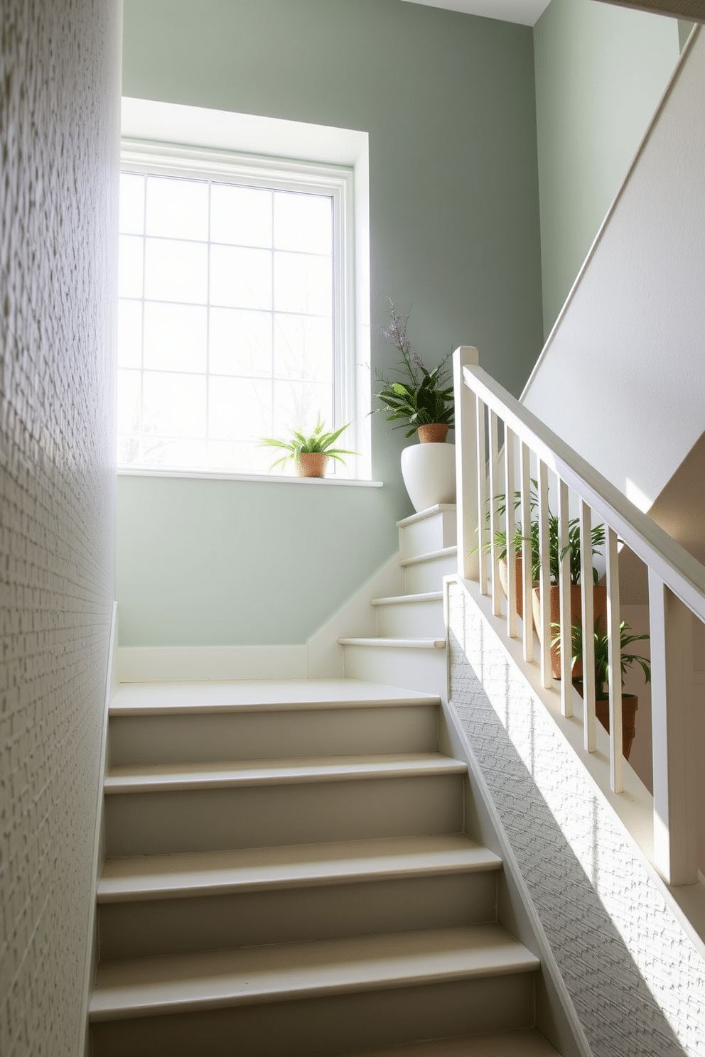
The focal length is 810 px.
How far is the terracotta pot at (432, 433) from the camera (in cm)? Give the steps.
Opposite edges: (417, 431), (448, 430)
Actual span: about 13.5 cm
Span in the image = sqrt((448 - 417)^2 + (431 - 430)^2) = 31 px
Distance = focal length * actual span / span in the image = 810 * 13.5 / 31 = 352.7 cm
